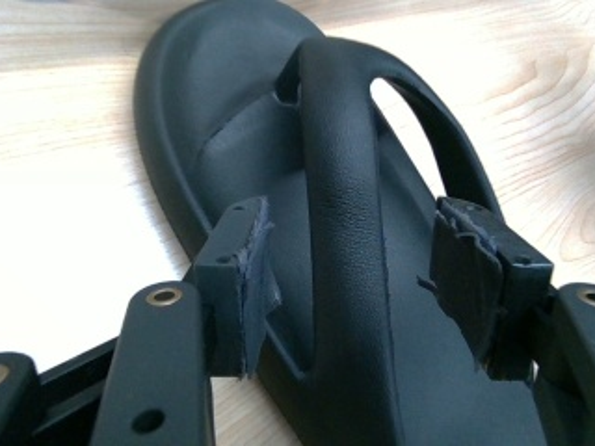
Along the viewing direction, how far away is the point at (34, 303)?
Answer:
13.7cm
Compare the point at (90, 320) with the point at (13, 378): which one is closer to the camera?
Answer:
the point at (13, 378)
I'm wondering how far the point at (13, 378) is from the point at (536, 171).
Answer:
29.1cm
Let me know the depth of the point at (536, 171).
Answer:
26.2cm
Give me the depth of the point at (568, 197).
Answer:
26.5cm
